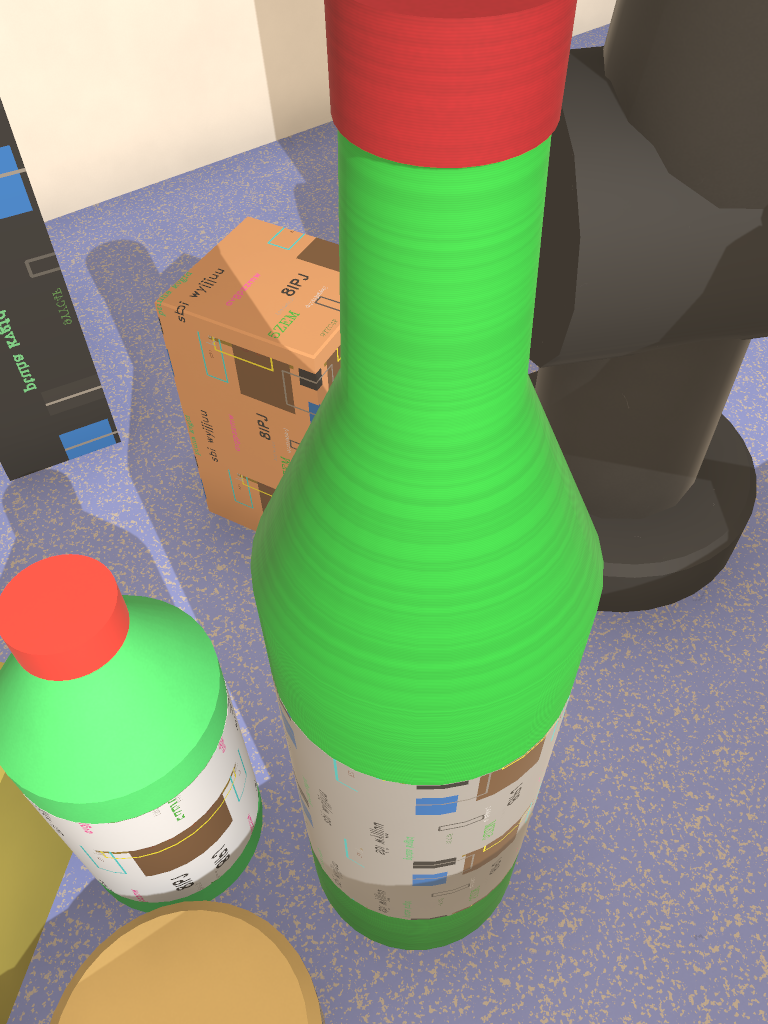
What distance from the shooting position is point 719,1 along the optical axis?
216mm

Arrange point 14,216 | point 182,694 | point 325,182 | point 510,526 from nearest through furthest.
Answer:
point 510,526 < point 182,694 < point 14,216 < point 325,182

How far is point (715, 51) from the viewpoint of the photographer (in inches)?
8.86

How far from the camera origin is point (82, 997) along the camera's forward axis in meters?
0.274

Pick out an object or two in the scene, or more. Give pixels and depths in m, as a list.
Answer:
- bottle (125, 735): 0.236 m

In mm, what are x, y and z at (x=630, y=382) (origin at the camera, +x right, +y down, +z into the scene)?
(91, -48, 330)

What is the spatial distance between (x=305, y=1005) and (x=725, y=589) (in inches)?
9.99

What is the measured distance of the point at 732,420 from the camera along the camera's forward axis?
0.475 m

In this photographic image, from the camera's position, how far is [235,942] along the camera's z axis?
0.284 meters

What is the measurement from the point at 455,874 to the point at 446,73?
0.214 metres

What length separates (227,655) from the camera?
389 millimetres

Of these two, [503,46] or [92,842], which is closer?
[503,46]

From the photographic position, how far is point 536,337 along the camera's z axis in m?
0.316

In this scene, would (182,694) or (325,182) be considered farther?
(325,182)

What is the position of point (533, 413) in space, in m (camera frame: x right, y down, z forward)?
(0.026, -0.017, 0.153)

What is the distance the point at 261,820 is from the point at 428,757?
0.177 metres

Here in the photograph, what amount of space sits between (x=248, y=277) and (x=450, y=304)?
242 millimetres

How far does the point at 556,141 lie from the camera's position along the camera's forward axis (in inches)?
10.52
